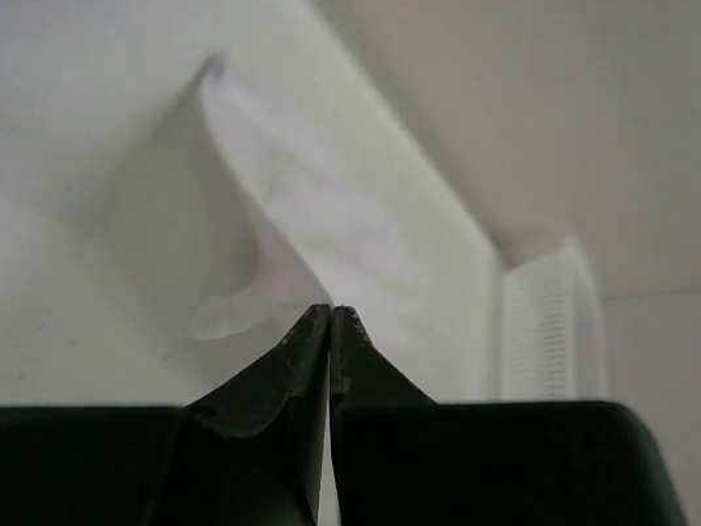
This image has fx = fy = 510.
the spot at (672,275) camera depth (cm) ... 82.4
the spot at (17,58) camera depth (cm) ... 27.3
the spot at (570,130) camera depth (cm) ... 59.9
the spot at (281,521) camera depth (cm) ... 6.4
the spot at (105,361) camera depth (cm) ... 28.5
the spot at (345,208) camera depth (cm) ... 51.6
